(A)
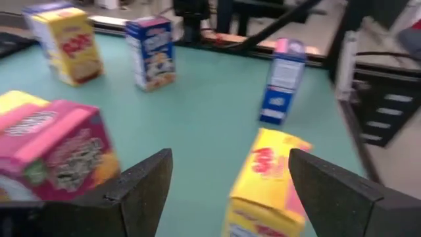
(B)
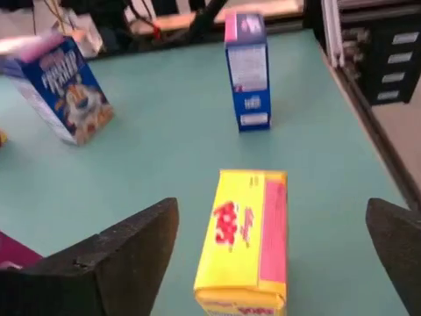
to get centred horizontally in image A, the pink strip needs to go right.
